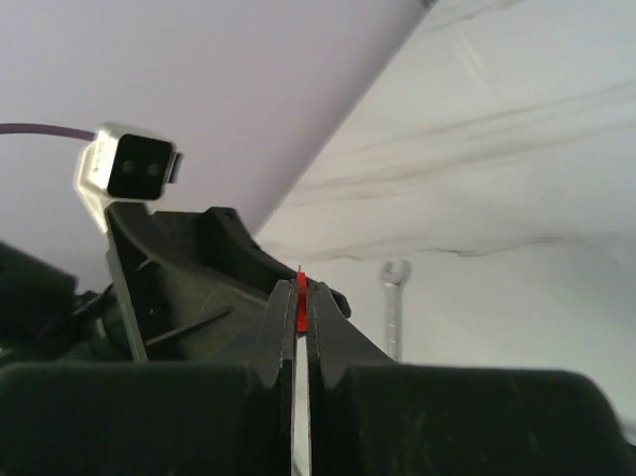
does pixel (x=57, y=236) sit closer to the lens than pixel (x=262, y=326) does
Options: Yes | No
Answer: No
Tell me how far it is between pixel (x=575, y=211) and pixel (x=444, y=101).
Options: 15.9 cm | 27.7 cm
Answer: 27.7 cm
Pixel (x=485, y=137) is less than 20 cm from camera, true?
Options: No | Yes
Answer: No
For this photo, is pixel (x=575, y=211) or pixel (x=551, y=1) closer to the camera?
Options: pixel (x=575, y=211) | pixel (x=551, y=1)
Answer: pixel (x=575, y=211)
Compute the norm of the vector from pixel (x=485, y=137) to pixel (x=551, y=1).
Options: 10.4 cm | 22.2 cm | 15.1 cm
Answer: 22.2 cm
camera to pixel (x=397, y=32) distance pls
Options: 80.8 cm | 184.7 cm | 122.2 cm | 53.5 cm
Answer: 80.8 cm
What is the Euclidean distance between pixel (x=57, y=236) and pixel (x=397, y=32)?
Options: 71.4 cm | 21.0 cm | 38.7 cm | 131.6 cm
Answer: 71.4 cm
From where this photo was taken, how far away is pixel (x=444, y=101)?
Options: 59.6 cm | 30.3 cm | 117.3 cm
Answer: 59.6 cm
